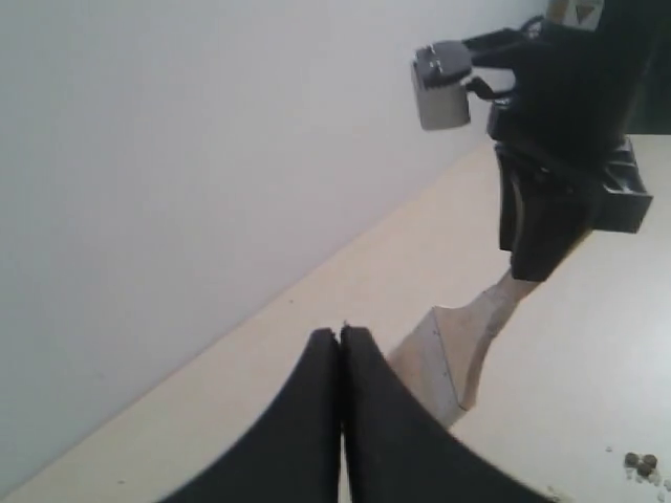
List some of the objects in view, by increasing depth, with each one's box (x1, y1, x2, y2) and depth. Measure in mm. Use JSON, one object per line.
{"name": "small dark brown object", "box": [636, 462, 653, 478], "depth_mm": 326}
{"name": "small dark brown object", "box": [624, 453, 640, 467], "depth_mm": 335}

